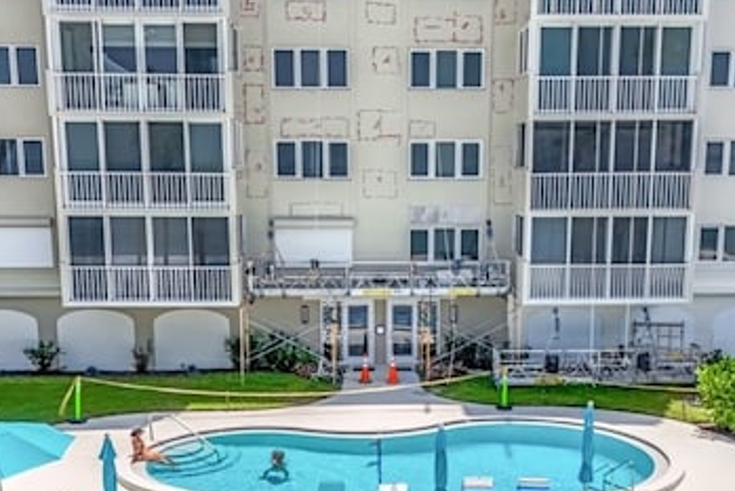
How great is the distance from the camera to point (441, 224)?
29.0 m

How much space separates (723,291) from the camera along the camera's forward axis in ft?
90.8

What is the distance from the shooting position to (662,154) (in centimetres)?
2606

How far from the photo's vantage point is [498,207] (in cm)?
2900

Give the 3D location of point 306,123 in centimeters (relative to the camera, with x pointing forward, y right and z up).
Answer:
(2857, -204, 408)

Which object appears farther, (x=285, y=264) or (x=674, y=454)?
(x=285, y=264)

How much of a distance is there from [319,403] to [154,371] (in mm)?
7005

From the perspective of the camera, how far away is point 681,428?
70.9 feet

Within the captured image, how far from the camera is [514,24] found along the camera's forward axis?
28.2 meters

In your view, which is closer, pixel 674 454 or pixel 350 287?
pixel 674 454

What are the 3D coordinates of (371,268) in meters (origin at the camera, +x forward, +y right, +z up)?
(28.86, 0.16, -0.82)

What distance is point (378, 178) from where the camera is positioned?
2879 cm

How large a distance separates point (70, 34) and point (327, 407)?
13577 millimetres

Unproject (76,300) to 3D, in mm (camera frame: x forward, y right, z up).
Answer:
(26686, -9162, -1756)

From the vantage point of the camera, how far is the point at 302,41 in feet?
92.6

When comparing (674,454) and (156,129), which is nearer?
(674,454)

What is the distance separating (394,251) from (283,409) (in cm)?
780

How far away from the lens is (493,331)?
29256 millimetres

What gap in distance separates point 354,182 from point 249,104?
14.3 feet

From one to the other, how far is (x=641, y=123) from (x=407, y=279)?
8947 millimetres

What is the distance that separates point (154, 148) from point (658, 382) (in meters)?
17.5
